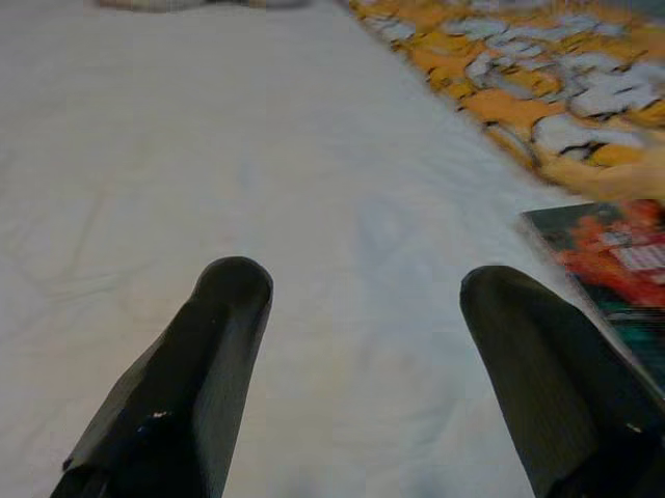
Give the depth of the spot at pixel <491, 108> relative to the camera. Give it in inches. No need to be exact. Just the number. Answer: 21
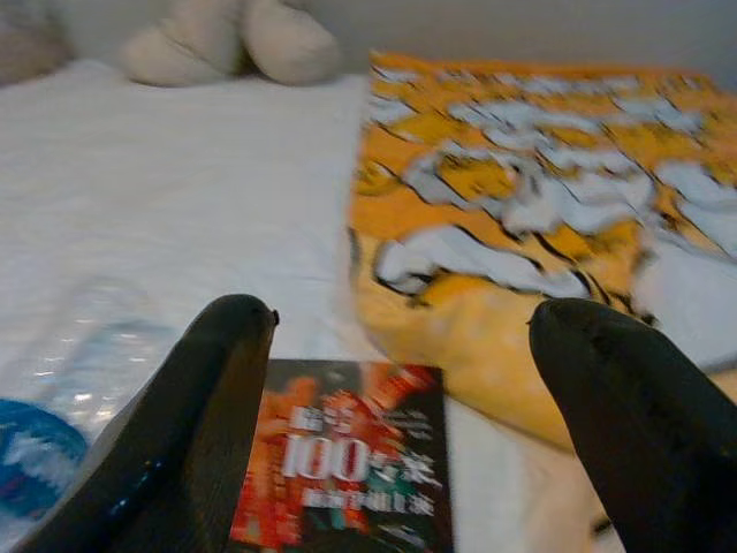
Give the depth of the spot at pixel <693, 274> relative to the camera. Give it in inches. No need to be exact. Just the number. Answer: 12
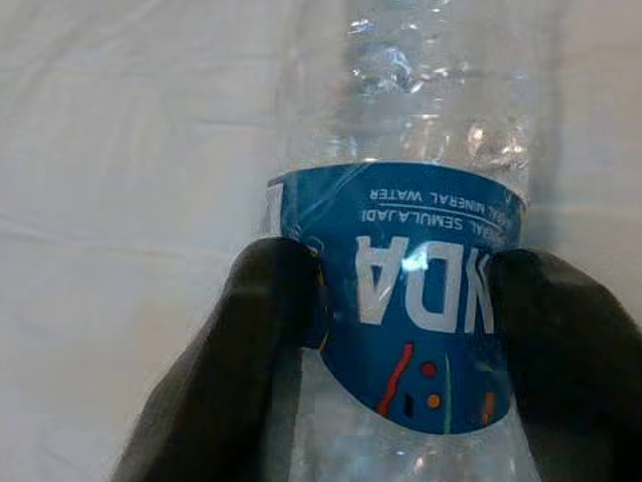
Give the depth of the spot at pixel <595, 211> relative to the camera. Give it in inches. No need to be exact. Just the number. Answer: 4
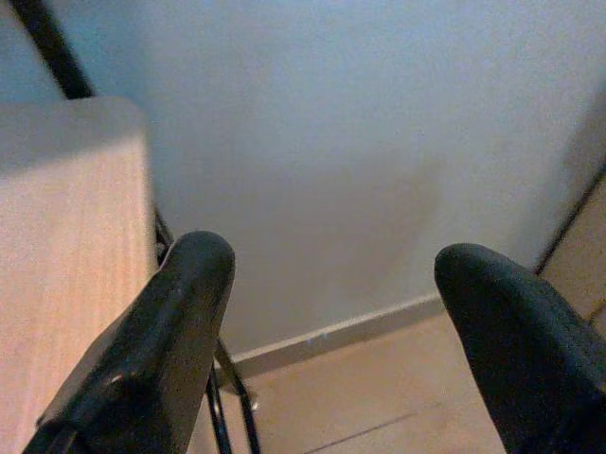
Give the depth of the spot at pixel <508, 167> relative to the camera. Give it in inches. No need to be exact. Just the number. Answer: 23
